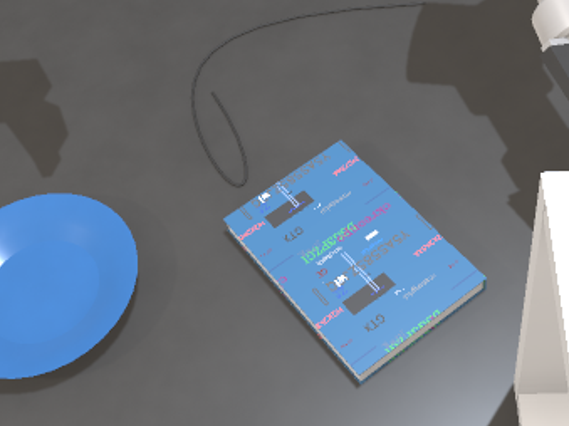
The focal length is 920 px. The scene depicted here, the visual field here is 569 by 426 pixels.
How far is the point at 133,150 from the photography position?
86.2 centimetres

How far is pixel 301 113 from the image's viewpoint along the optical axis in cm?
85.7

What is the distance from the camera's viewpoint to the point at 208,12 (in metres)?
0.953

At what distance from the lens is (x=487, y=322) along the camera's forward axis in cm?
70.9

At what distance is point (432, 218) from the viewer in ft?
2.527

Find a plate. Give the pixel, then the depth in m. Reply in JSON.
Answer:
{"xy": [34, 285], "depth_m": 0.788}

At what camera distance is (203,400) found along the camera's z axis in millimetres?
710

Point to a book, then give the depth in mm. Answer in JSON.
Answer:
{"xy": [354, 259], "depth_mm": 739}
